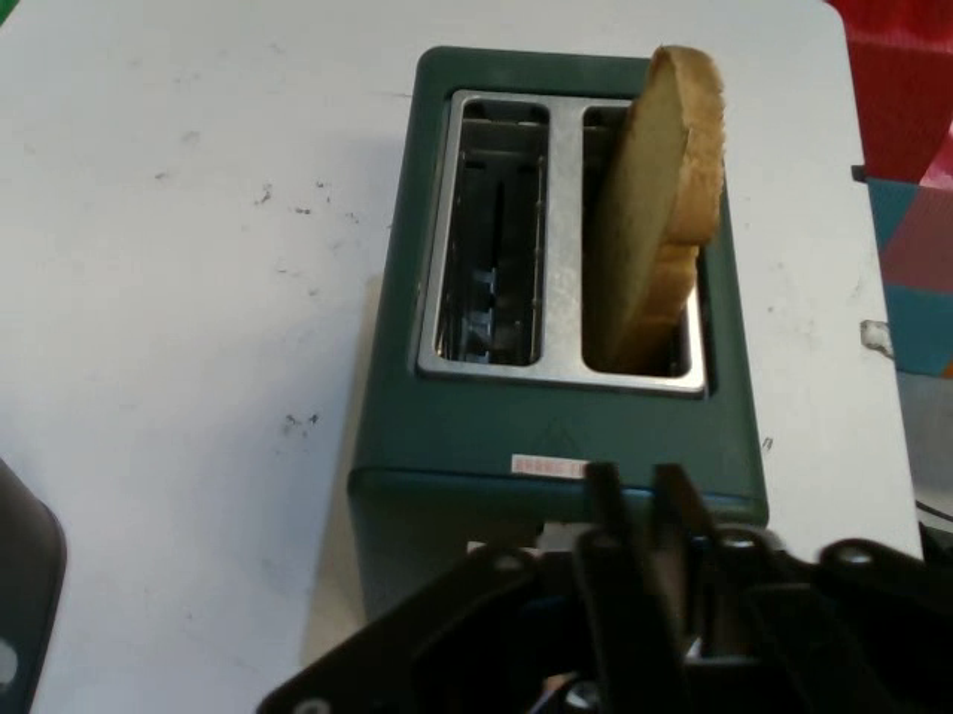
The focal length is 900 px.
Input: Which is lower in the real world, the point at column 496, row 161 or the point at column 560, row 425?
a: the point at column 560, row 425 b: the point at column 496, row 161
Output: b
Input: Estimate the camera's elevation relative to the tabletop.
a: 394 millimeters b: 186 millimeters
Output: a
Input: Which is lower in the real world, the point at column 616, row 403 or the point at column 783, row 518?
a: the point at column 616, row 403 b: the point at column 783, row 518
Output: b
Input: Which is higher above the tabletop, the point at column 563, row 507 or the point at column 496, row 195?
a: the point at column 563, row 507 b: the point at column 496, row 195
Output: a
